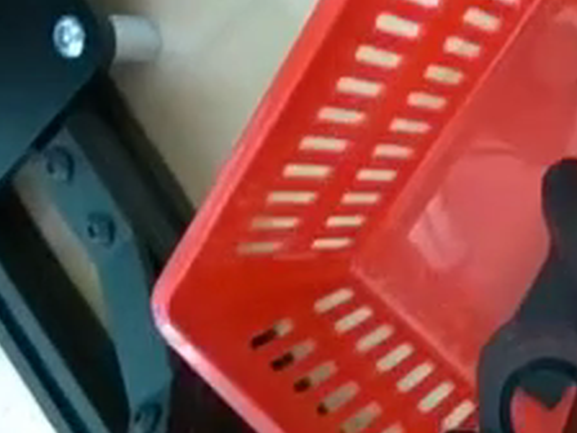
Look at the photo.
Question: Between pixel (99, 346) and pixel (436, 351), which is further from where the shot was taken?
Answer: pixel (99, 346)

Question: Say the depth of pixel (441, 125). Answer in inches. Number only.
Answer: 7.8

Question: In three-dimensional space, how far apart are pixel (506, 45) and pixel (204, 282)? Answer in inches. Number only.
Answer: 3.4

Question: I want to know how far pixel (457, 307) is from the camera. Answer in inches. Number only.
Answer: 8.0

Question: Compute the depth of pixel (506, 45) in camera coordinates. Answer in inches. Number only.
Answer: 7.4

